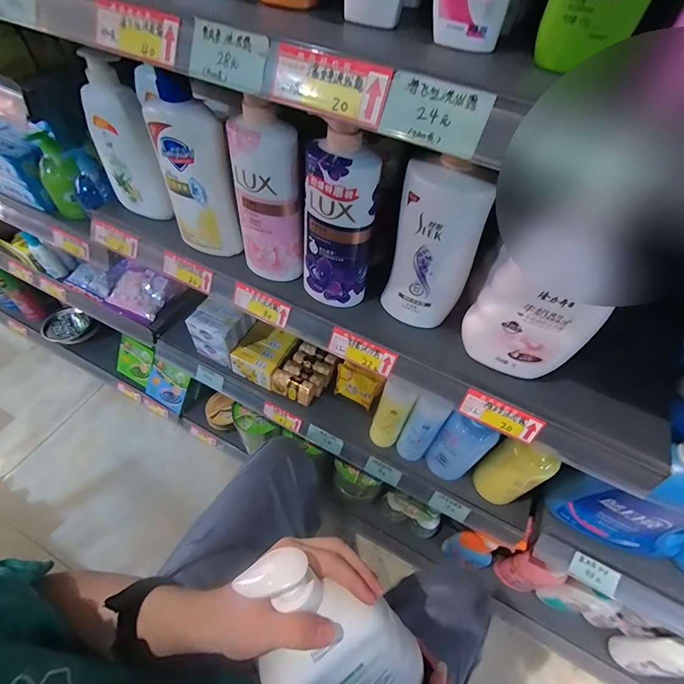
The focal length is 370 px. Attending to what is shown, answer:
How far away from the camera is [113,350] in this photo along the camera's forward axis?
1259 millimetres

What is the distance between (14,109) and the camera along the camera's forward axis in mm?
604

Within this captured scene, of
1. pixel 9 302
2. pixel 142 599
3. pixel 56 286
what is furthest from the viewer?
pixel 9 302

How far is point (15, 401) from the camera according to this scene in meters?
1.249

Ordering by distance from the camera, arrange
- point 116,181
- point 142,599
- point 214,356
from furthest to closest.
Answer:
point 214,356 → point 116,181 → point 142,599

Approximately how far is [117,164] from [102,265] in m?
0.223

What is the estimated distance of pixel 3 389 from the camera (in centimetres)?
127.7

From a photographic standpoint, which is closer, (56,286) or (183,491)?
(56,286)

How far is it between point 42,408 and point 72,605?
1.196 metres

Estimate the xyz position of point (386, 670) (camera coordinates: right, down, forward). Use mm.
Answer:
(36, 264, 297)

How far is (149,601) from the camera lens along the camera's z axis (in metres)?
0.311

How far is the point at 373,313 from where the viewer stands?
20.91 inches

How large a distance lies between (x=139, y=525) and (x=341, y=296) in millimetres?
1072

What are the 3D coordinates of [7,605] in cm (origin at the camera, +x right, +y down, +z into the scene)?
(-23.5, 18.5, 25.9)

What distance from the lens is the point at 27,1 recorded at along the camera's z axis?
38.3 centimetres

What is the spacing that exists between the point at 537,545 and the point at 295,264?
638mm

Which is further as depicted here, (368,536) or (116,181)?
(368,536)

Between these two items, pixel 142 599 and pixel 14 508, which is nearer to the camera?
pixel 142 599

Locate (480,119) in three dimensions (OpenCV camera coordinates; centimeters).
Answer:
(9.4, -15.2, 25.1)

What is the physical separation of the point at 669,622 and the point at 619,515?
23.6 cm

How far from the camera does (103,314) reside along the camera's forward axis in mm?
949

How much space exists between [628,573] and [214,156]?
89.0 cm

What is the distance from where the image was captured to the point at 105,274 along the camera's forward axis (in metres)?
0.928
